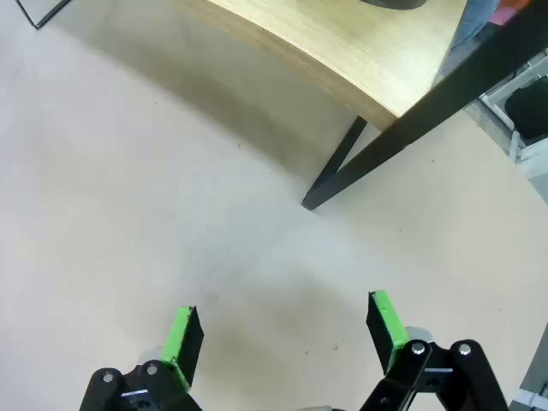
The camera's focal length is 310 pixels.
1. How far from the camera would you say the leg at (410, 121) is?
About 104 millimetres.
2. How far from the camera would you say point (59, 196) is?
About 238 millimetres.
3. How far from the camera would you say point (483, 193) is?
About 297 millimetres.
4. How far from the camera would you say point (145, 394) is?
About 79 millimetres.
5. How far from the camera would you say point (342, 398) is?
About 244 millimetres.
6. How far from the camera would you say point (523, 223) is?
About 302 millimetres.
